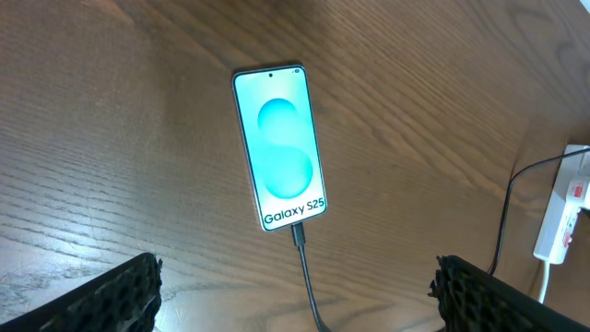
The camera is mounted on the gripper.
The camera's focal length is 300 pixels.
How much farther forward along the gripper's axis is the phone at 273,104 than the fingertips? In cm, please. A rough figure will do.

Around 19 cm.

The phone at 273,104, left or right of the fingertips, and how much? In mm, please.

Left 21 mm.

